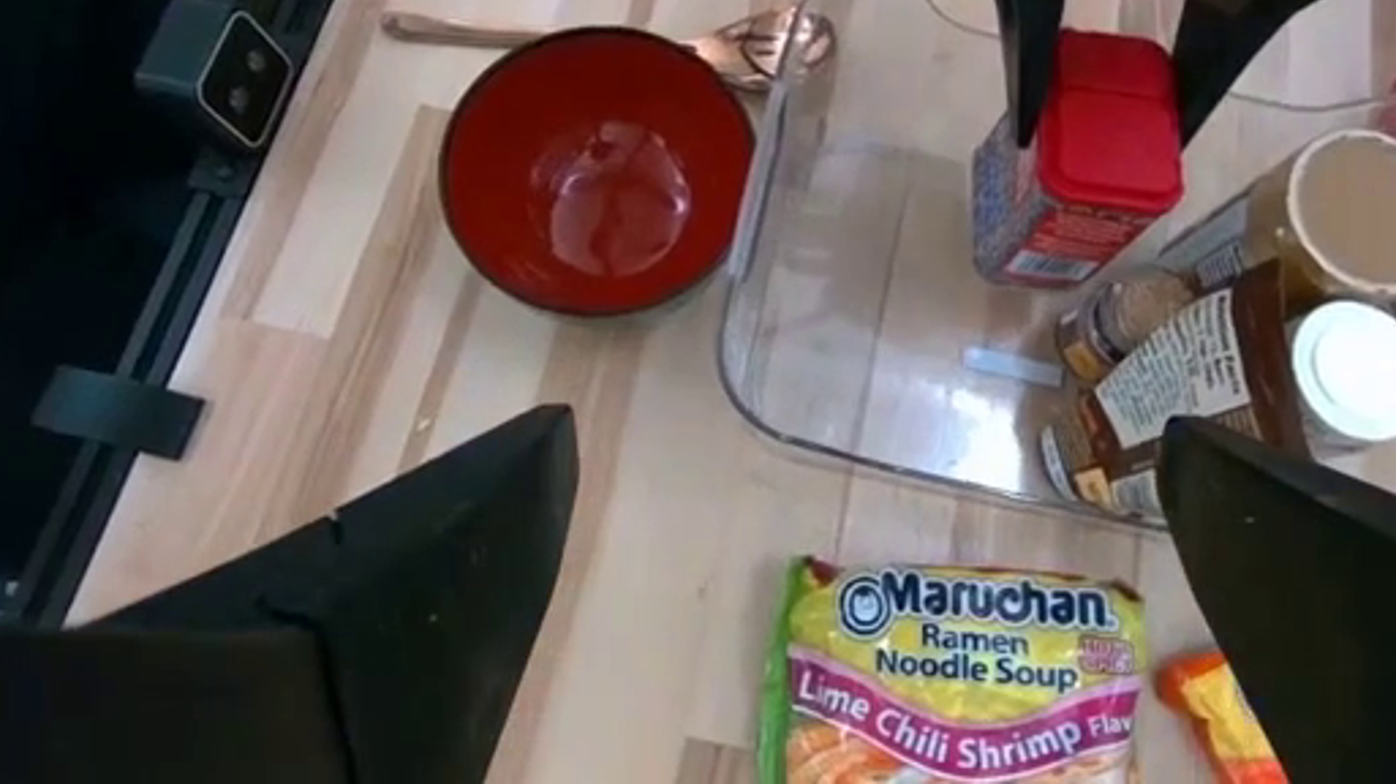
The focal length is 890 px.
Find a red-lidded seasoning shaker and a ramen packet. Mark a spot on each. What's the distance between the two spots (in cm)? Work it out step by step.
Red-lidded seasoning shaker: pixel (1078, 161), depth ≈ 28.1 cm
Ramen packet: pixel (956, 676), depth ≈ 30.7 cm
Offset in the image plane ≈ 17.9 cm
Depth offset = 30.7 − 28.1 = 2.6 cm
Total distance = √(offset in the image plane² + depth offset²) = √(17.9² + 2.6²) = 18.1 cm
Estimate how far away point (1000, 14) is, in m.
0.282
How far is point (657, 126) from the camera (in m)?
0.356
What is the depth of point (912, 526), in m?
0.360
